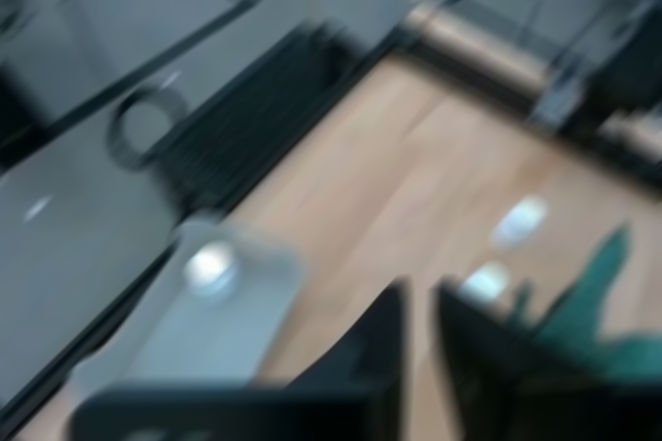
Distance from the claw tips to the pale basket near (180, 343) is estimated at 40 cm.
